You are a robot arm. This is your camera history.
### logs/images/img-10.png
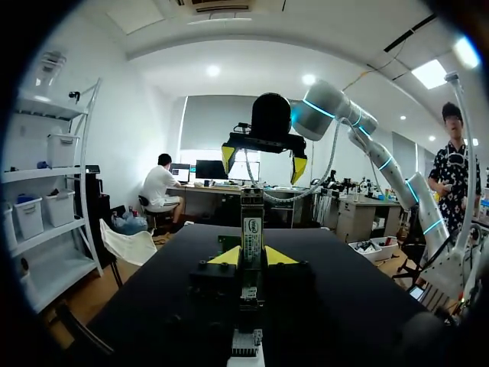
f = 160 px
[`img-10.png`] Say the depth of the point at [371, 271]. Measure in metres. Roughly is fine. 0.3
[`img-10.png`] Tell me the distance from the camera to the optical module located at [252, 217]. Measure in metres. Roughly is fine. 0.1
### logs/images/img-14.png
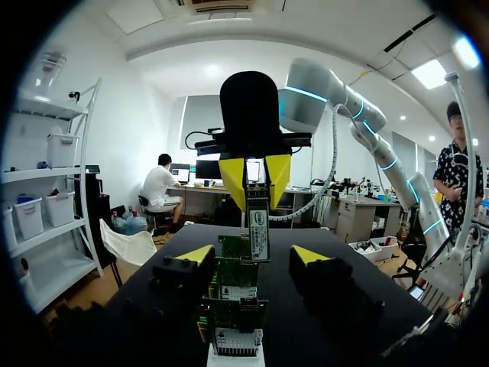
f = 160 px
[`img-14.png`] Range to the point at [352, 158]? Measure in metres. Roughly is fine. 2.8
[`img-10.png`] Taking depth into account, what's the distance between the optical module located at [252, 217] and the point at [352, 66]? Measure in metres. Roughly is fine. 2.5
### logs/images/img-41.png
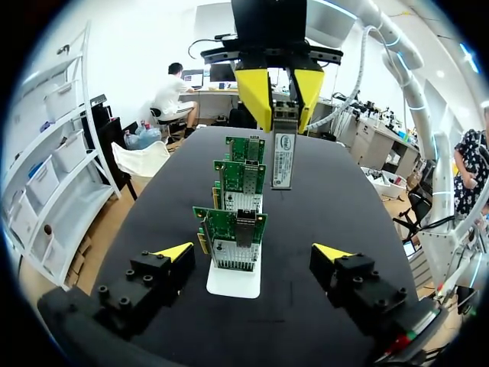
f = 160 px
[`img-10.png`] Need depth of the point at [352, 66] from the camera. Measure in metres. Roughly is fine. 1.4
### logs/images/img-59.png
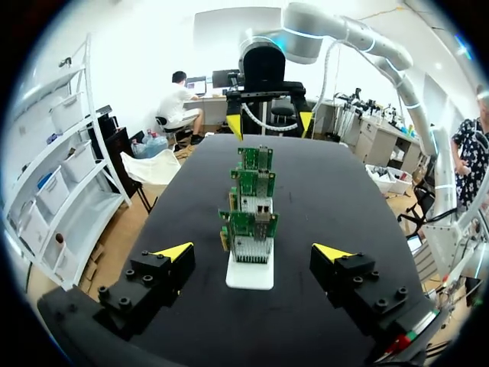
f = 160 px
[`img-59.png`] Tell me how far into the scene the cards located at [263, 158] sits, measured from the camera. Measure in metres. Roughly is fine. 0.3
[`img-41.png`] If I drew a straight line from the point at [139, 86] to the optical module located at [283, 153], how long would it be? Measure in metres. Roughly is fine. 2.8
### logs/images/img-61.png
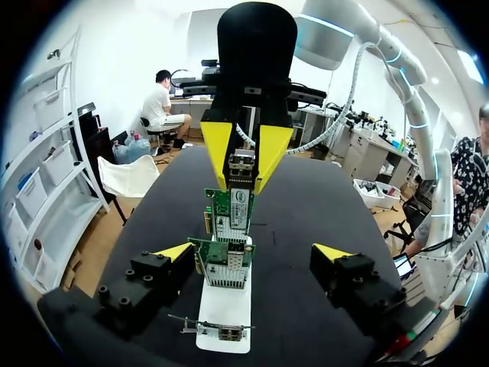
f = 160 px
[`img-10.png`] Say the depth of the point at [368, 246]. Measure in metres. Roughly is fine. 1.5
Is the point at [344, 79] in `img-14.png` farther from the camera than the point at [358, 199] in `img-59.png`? Yep
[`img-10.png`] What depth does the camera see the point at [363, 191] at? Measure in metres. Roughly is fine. 2.5
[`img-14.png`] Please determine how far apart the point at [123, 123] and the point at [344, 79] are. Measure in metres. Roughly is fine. 3.4
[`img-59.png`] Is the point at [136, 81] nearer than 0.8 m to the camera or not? Nope
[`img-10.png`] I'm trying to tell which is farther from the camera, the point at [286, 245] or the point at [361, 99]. point at [361, 99]
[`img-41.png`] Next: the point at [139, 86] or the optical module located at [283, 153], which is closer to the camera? optical module located at [283, 153]
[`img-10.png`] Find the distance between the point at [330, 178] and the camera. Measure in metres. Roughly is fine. 2.2
